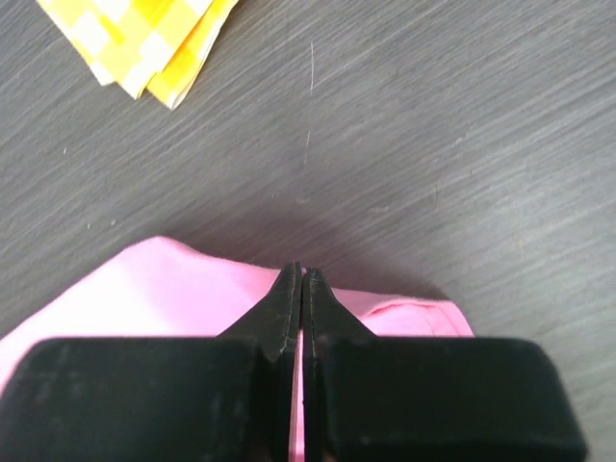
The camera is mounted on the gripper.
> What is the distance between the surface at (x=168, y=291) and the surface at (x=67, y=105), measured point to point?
15.8 cm
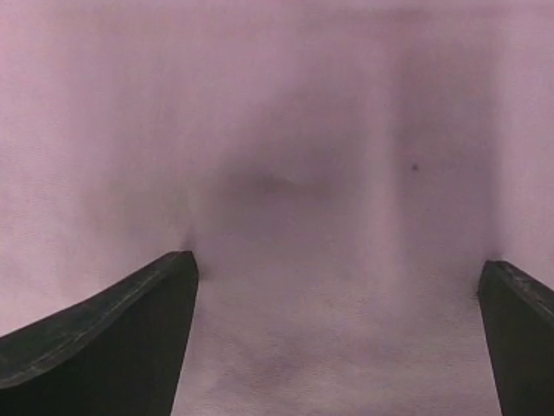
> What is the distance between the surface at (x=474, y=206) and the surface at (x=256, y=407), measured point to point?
8.0 cm
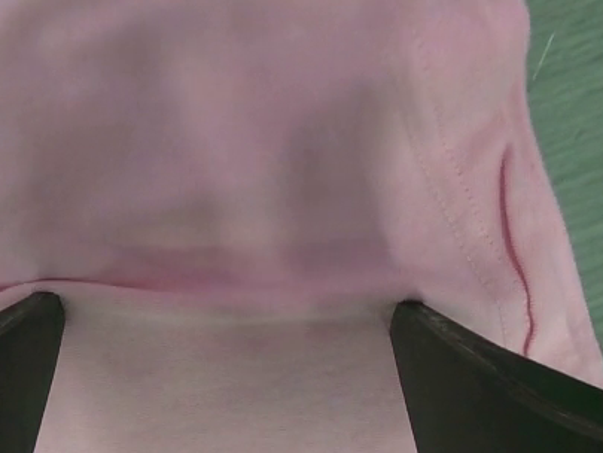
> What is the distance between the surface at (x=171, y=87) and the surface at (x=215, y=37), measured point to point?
1.5 cm
